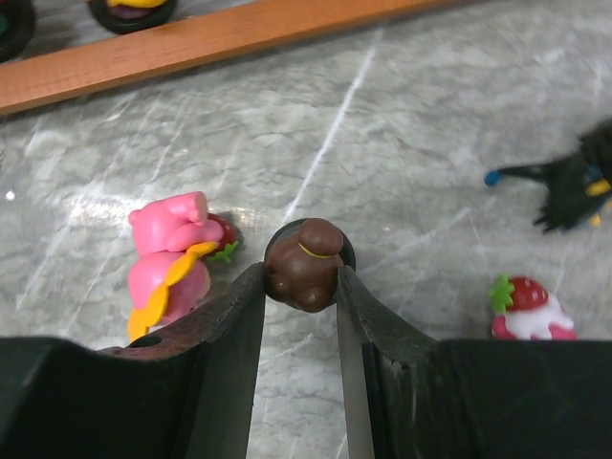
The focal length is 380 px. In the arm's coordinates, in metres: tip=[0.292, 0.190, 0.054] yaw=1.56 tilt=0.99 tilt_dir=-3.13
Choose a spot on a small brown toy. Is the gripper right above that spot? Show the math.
Small brown toy: pixel (304, 259)
Going straight down, the gripper lands at: (299, 274)
Gap right in the picture ~ 0.002 m
Gap up in the picture ~ 0.005 m
Picture right, in the arm's axes = (cos(yaw), sin(yaw)) = (cos(1.56), sin(1.56)) = (0.011, 1.000)
Picture up, in the arm's axes = (-sin(yaw), cos(yaw)) = (-1.000, 0.011)
Move = gap right * picture right + gap up * picture up = 0.002 * (0.011, 1.000) + 0.005 * (-1.000, 0.011) = (-0.005, 0.002) m
Target = tip + move = (0.292, 0.190) + (-0.005, 0.002) = (0.287, 0.192) m
Distance to move = sqrt((-0.005)**2 + 0.002**2) = 0.005 m
Lined up (within 0.02 m)? 0.005 < 0.02, so yes
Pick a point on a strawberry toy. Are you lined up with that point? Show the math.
Strawberry toy: pixel (525, 308)
Going straight down, the gripper lands at: (299, 274)
Gap right in the picture ~ 0.098 m
Gap up in the picture ~ -0.015 m
Picture right, in the arm's axes = (cos(yaw), sin(yaw)) = (cos(1.56), sin(1.56)) = (0.011, 1.000)
Picture up, in the arm's axes = (-sin(yaw), cos(yaw)) = (-1.000, 0.011)
Move = gap right * picture right + gap up * picture up = 0.098 * (0.011, 1.000) + (-0.015) * (-1.000, 0.011) = (0.016, 0.098) m
Target = tip + move = (0.292, 0.190) + (0.016, 0.098) = (0.308, 0.288) m
Distance to move = sqrt(0.016**2 + 0.098**2) = 0.099 m
Lined up (within 0.02 m)? 0.099 >= 0.02, so no
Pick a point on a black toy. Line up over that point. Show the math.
Black toy: pixel (573, 186)
Going straight down, the gripper lands at: (299, 274)
Gap right in the picture ~ 0.119 m
Gap up in the picture ~ 0.038 m
Picture right, in the arm's axes = (cos(yaw), sin(yaw)) = (cos(1.56), sin(1.56)) = (0.011, 1.000)
Picture up, in the arm's axes = (-sin(yaw), cos(yaw)) = (-1.000, 0.011)
Move = gap right * picture right + gap up * picture up = 0.119 * (0.011, 1.000) + 0.038 * (-1.000, 0.011) = (-0.037, 0.119) m
Target = tip + move = (0.292, 0.190) + (-0.037, 0.119) = (0.255, 0.309) m
Distance to move = sqrt((-0.037)**2 + 0.119**2) = 0.125 m
Already lined up (within 0.02 m)? 0.125 >= 0.02, so no
